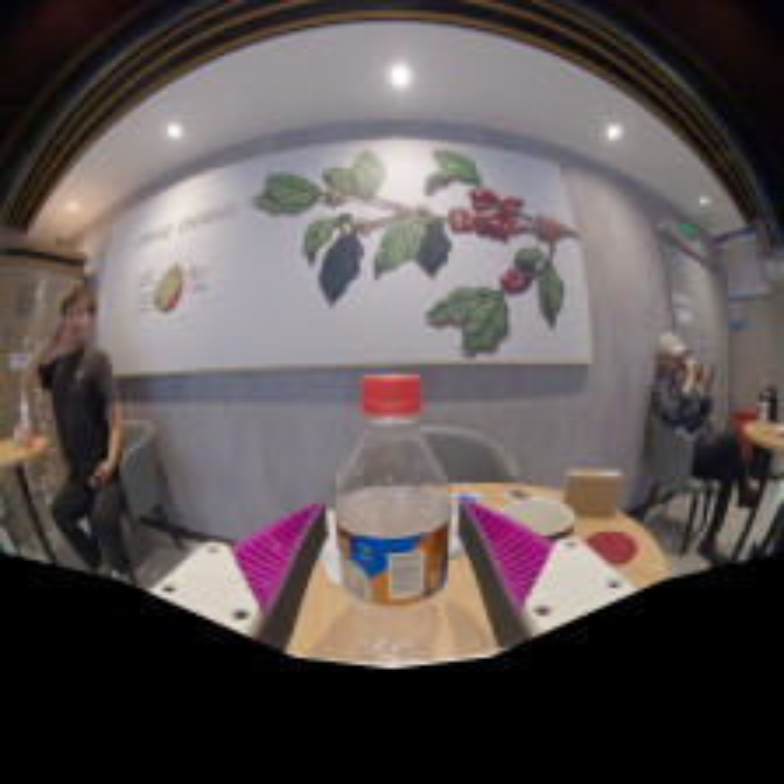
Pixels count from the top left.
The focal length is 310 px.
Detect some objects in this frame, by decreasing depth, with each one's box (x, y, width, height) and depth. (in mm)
1. coffee cherry wall poster: [252, 147, 326, 210], 1229 mm
2. gray chair: [420, 427, 98, 56], 1167 mm
3. white bowl: [500, 497, 74, 42], 294 mm
4. red round coaster: [584, 532, 53, 35], 293 mm

